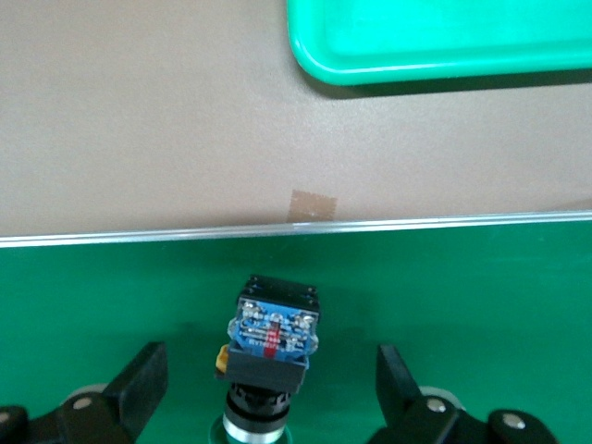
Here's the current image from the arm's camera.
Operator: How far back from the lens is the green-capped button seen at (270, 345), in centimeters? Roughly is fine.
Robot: Looks like 14 cm.
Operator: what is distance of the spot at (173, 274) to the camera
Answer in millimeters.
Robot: The spot at (173, 274) sits about 171 mm away.
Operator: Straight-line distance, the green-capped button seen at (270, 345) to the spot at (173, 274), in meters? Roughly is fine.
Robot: roughly 0.06 m
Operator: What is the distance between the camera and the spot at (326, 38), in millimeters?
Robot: About 215 mm.
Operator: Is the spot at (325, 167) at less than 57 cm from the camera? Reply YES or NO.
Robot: YES
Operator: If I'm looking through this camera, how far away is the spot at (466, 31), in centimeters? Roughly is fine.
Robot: Estimated at 21 cm.
